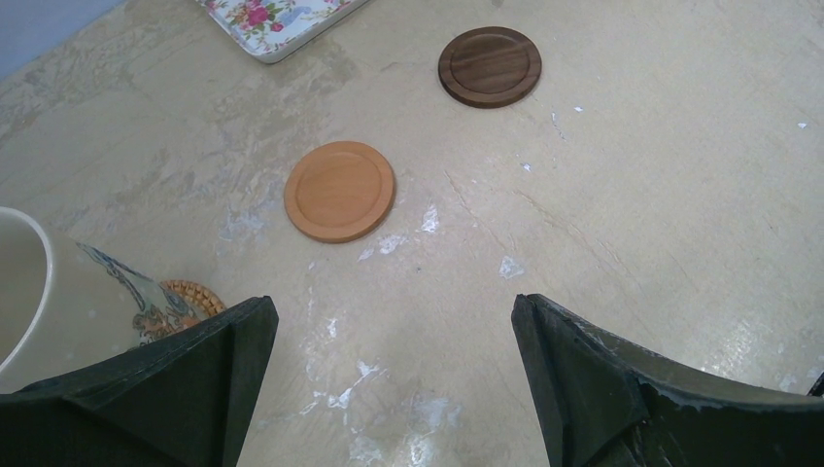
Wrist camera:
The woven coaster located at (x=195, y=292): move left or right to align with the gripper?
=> Right
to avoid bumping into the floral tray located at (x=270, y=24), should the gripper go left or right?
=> Right
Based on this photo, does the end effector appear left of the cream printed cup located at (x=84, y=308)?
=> No
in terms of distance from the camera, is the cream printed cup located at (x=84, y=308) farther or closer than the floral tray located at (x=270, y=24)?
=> Closer
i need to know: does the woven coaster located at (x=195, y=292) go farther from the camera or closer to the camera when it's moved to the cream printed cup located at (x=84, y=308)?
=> Closer
